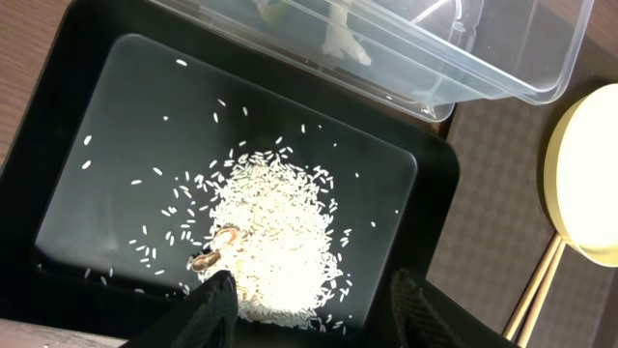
gripper move toward the black tray at pixel 45,299 = left by 156 mm, down by 74 mm and forward by 61 mm
